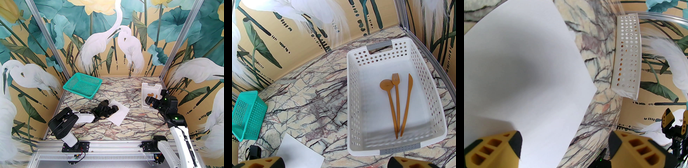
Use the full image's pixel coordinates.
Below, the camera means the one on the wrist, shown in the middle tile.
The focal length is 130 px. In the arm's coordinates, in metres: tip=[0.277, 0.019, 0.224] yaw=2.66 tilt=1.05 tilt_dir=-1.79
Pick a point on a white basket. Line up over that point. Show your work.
White basket: at (358, 102)
Going straight down, the gripper lands at: (371, 156)
Gap right in the image ≈ -0.035 m
Gap up in the image ≈ 0.150 m
Image right, in the arm's axes = (cos(yaw), sin(yaw)) = (cos(2.66), sin(2.66)) = (-0.886, 0.463)
Image up, in the arm's axes = (-sin(yaw), cos(yaw)) = (-0.463, -0.886)
Move = gap right * image right + gap up * image up = -0.035 * (-0.886, 0.463) + 0.150 * (-0.463, -0.886) = (-0.038, -0.149) m
Goal = tip + move = (0.277, 0.019) + (-0.038, -0.149) = (0.239, -0.130) m
Distance to move = sqrt((-0.038)^2 + (-0.149)^2) = 0.154 m
Already lined up (within 0.02 m)? 0.154 >= 0.02, so no
